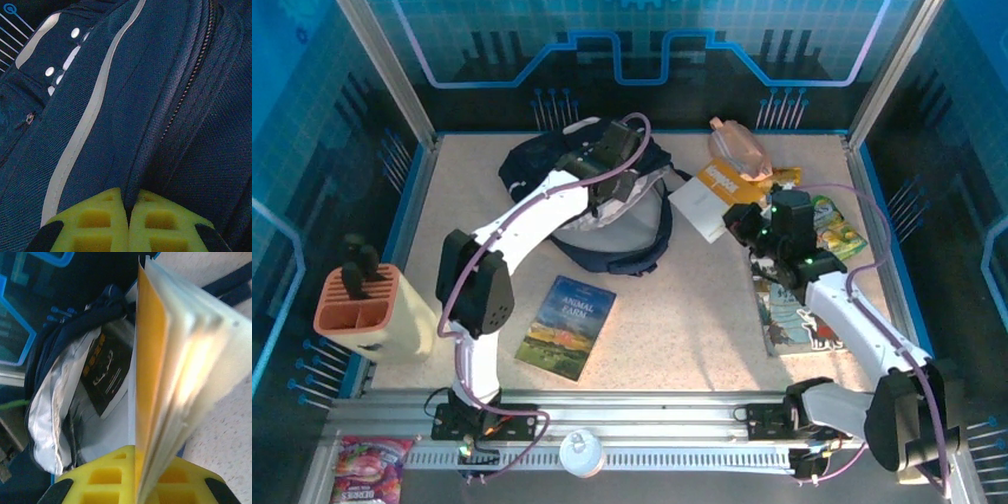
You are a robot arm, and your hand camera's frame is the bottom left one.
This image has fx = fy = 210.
What's the camera's distance to the point at x=62, y=287 (cm)?
Answer: 51.7 cm.
From where this photo was taken, how far away is the point at x=46, y=286 (cm)?
Answer: 51.0 cm.
Find the depth of the point at x=91, y=283. (Unit: cm)
Answer: 51.5 cm.
If you stretched a string from the point at x=46, y=286 straight to the point at x=94, y=479, how long would it be (cm)?
Answer: 54.2 cm.
Does the point at x=34, y=350 sit beyond the 10 cm mark from the camera?
Answer: Yes.
